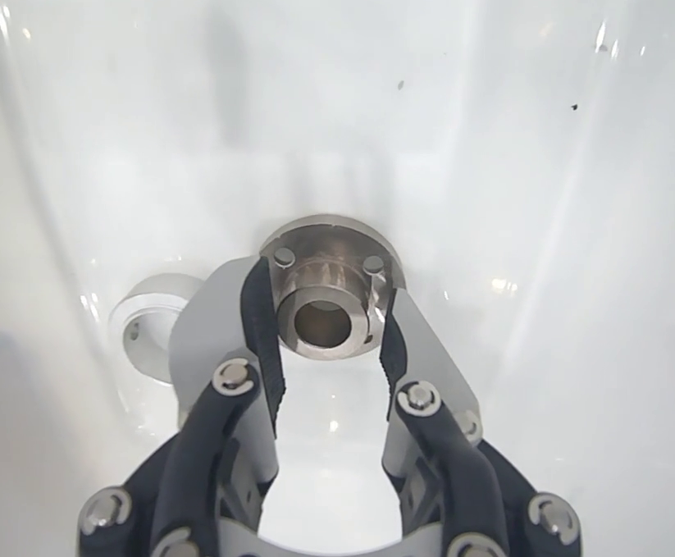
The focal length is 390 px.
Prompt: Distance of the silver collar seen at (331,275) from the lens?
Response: ~12.3 centimetres.

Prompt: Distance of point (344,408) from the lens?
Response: ~17.1 centimetres.

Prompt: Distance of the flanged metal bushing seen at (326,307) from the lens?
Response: ~12.9 centimetres.

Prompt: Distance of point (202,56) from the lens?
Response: ~11.0 centimetres.

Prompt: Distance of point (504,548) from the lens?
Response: ~6.0 centimetres.

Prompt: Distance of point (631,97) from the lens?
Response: ~10.9 centimetres.

